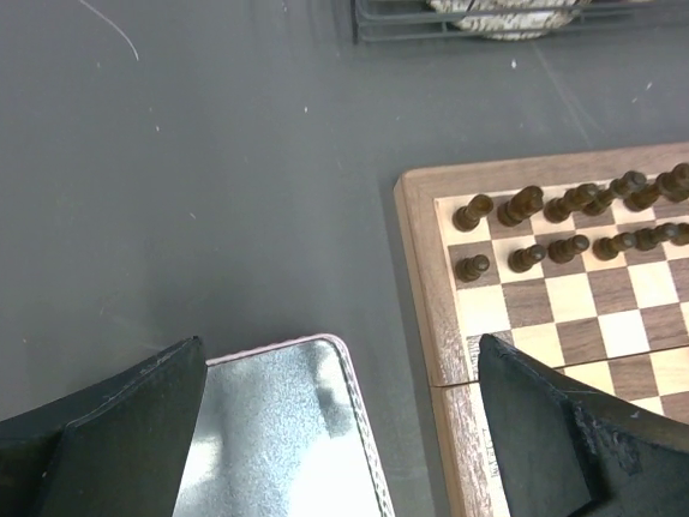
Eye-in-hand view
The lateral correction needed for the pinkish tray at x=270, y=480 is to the left.
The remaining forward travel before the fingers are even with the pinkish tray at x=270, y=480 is 14 millimetres.
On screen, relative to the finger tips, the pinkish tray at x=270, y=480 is lower.
